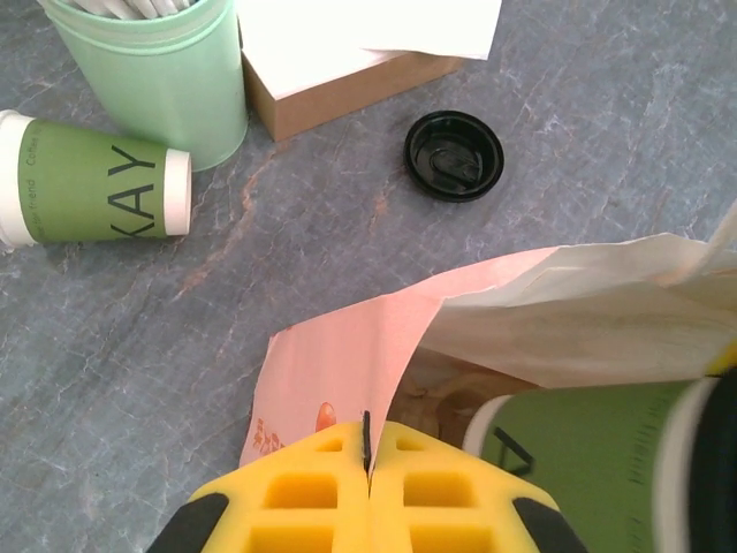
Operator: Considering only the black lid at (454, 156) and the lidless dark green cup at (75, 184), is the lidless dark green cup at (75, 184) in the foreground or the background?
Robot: the foreground
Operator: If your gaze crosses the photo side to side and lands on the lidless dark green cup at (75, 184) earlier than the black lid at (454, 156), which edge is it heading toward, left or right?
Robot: right
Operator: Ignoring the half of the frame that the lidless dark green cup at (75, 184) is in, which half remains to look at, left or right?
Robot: right
